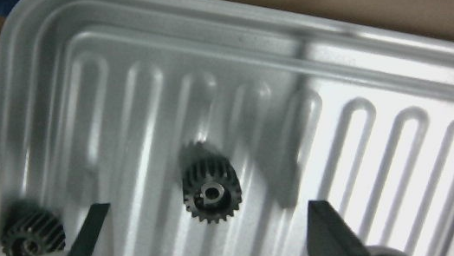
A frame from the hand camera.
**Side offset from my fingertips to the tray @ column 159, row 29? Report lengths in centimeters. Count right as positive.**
-1.8

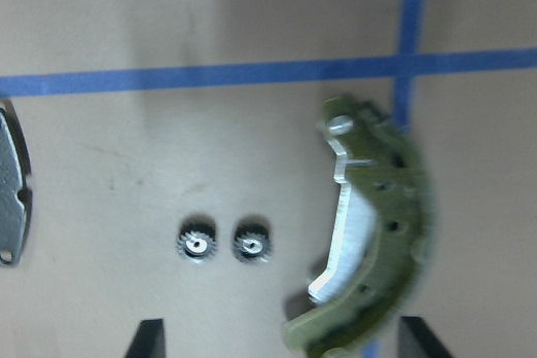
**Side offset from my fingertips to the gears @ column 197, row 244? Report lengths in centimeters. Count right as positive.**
-3.8

